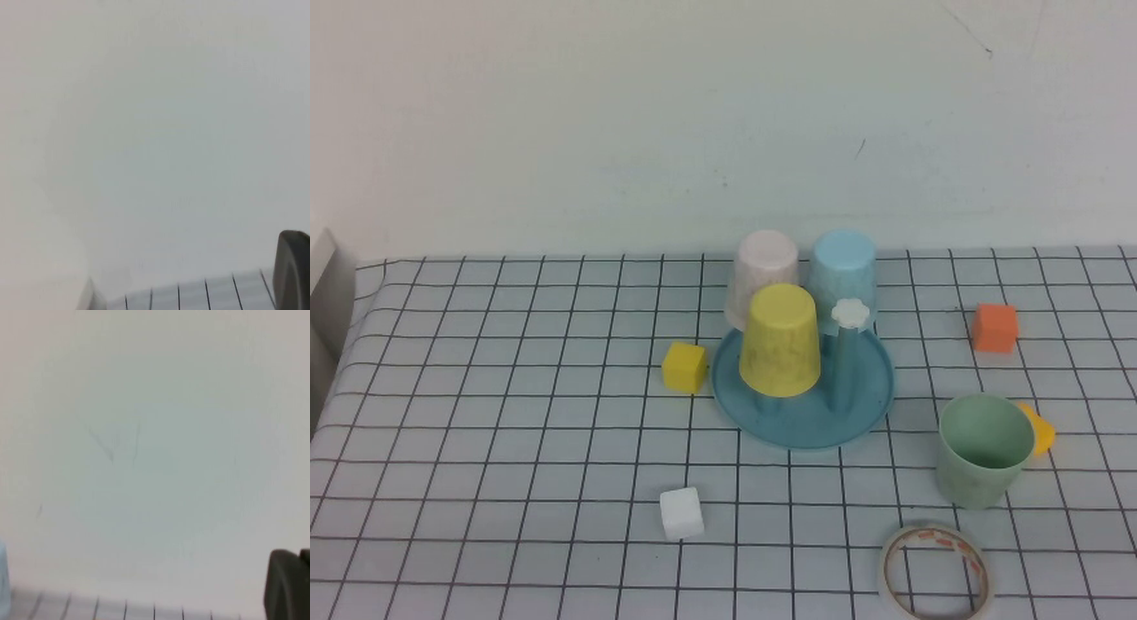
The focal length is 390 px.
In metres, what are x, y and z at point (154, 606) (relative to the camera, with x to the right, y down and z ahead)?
(-0.002, 0.241, 0.663)

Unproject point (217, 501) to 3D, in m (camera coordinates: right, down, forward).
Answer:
(0.101, 0.060, 0.639)

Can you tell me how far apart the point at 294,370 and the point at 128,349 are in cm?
25.0

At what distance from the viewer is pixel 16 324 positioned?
1.904 ft

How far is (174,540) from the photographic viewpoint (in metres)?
0.650

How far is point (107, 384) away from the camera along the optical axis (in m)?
0.600

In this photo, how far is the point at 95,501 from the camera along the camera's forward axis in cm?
63.5

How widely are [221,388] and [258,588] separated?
1.111 ft

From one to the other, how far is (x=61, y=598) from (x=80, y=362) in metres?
0.387

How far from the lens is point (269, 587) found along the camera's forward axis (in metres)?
0.114

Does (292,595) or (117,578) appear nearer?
(292,595)

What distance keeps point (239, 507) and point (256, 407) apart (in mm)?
163

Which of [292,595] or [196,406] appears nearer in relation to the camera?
[292,595]

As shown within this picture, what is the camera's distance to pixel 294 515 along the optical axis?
2.122 feet

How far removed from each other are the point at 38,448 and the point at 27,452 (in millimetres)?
19

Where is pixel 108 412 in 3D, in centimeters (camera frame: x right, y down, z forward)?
(-7.3, -8.3, 60.8)

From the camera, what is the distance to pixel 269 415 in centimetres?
61.5

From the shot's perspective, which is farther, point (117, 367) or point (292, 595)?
point (117, 367)

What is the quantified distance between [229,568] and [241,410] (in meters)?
0.263

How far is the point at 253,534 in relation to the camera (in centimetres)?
65.1

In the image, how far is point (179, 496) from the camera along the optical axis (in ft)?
2.087
